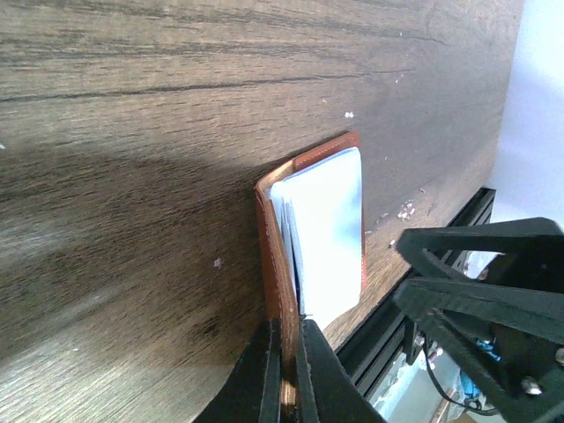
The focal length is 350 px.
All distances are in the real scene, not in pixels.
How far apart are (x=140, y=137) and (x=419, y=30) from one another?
0.215 meters

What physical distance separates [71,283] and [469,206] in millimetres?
545

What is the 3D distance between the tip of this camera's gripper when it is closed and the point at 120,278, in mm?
54

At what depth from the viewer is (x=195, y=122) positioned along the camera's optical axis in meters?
0.113

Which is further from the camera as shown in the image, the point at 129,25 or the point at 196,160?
the point at 196,160

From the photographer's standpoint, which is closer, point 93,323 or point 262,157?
point 93,323

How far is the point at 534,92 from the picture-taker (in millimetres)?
542

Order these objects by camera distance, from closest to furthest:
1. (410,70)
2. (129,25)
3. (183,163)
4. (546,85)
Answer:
(129,25) → (183,163) → (410,70) → (546,85)

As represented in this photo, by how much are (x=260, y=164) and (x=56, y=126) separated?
0.241 feet

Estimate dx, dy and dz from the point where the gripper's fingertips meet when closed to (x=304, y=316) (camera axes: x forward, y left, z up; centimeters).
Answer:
(7.5, -0.9, -1.6)

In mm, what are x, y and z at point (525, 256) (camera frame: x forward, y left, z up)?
(177, -124, -22)

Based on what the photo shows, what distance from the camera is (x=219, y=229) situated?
0.431ft

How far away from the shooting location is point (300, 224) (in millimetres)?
152

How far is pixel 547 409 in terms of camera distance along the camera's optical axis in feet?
0.451

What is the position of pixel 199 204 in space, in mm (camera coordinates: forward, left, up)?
(121, 30, 4)

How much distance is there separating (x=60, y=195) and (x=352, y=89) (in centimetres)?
14.6

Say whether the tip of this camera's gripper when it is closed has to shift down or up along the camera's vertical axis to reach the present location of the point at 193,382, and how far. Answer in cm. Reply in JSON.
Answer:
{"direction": "down", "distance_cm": 3.2}

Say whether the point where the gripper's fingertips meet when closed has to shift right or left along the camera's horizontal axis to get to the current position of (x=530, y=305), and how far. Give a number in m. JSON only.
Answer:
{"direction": "right", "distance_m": 0.093}

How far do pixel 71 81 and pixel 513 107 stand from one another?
26.02 inches

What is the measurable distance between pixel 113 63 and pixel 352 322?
0.222 m

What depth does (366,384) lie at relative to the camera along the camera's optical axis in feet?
0.980

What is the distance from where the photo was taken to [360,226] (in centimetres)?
19.4

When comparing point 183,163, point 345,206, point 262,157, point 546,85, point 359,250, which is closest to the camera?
point 183,163

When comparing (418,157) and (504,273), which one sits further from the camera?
(418,157)

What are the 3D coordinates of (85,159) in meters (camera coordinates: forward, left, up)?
(0.090, 0.052, 0.014)

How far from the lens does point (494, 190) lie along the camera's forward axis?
0.629 meters

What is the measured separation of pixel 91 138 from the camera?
8.9cm
